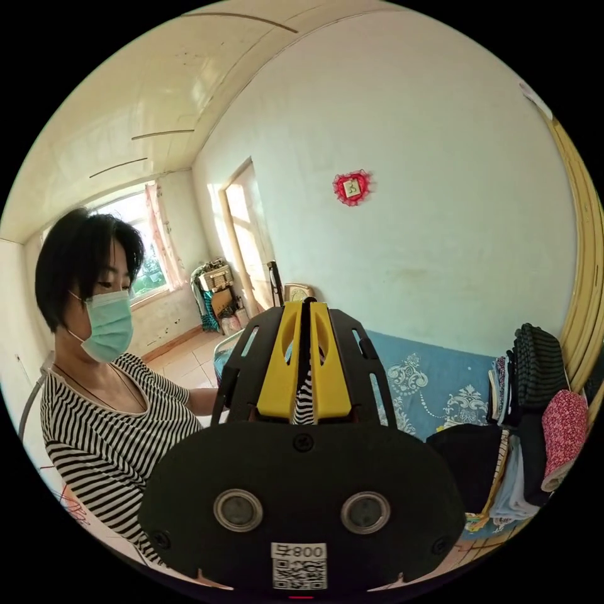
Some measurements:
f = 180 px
Q1. Of the point at x=435, y=355 and the point at x=204, y=201, which lies nearer to the camera?
1. the point at x=204, y=201 2. the point at x=435, y=355
A1. 2

Q2. Who's farther from the camera here, the point at x=238, y=213 or the point at x=342, y=268?
1. the point at x=238, y=213 2. the point at x=342, y=268
A2. 1

Q3. Which of the point at x=350, y=165 and the point at x=212, y=279 is at the greater distance from the camera?
1. the point at x=350, y=165 2. the point at x=212, y=279
A3. 2

Q4. Find the distance between the point at x=418, y=176 and the camera.
1. 1.2 ft 2. 0.6 ft 3. 2.4 ft
A4. 3

Q5. Taking depth into account, what's the distance between the point at x=204, y=201 and the point at x=435, y=355?
1. 29.9 ft 2. 14.3 ft 3. 62.6 ft
A5. 2

